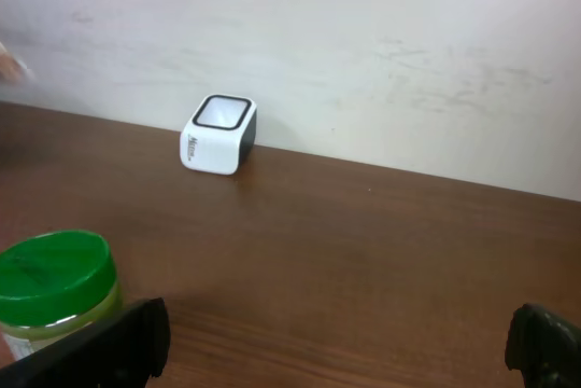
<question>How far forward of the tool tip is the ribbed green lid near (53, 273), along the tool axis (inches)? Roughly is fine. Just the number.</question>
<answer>4</answer>
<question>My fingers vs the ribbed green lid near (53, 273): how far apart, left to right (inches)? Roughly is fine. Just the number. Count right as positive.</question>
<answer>-7</answer>
